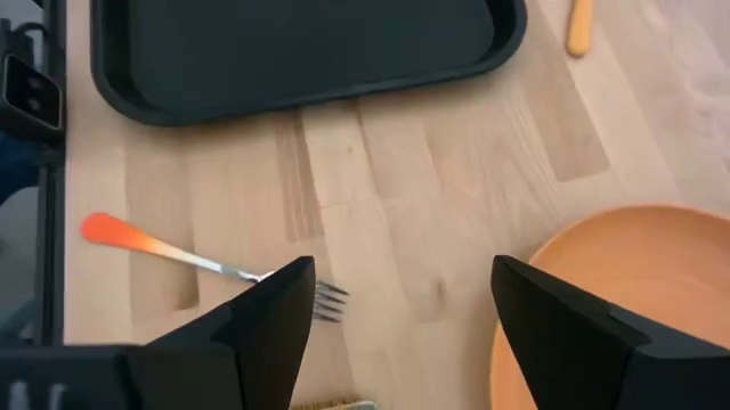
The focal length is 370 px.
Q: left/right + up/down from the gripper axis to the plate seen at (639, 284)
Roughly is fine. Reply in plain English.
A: You'd move 186 mm right and 90 mm down.
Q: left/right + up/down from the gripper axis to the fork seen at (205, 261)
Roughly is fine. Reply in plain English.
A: It's 125 mm left and 73 mm down in the gripper's frame.
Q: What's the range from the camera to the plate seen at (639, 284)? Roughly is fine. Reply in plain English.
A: 266 mm, roughly.
